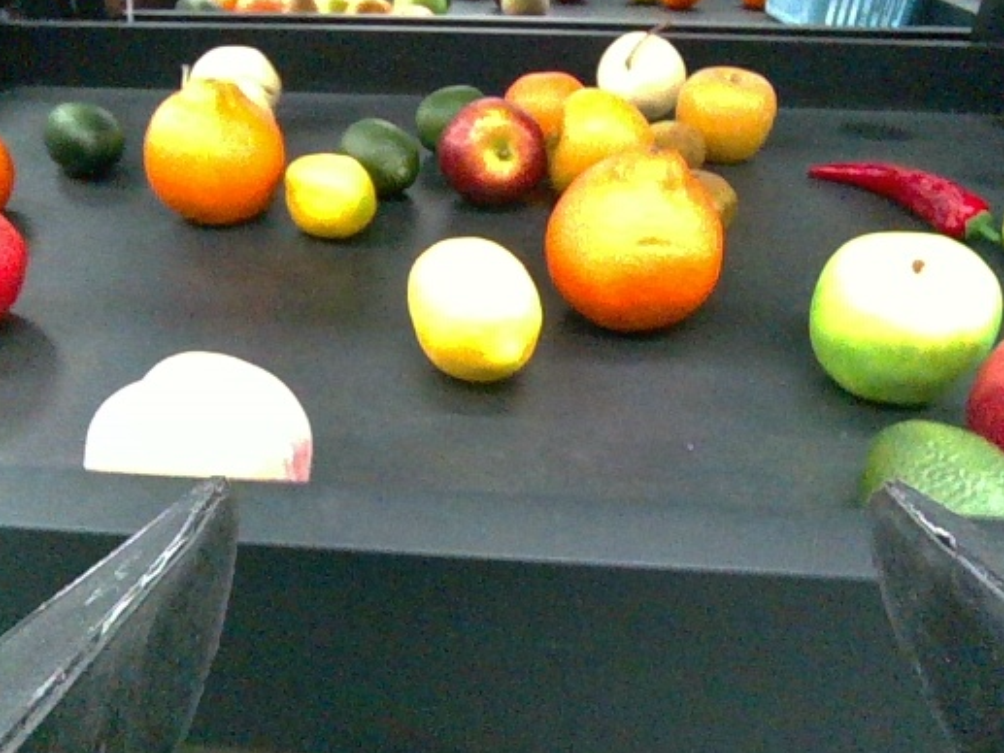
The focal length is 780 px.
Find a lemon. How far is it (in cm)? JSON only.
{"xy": [474, 307], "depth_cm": 36.7}
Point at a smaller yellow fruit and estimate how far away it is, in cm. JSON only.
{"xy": [331, 196], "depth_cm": 52.5}
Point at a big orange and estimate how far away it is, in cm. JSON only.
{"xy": [634, 241], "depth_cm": 40.0}
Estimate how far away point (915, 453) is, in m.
0.28
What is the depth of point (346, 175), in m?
0.53
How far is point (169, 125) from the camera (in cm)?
53.3
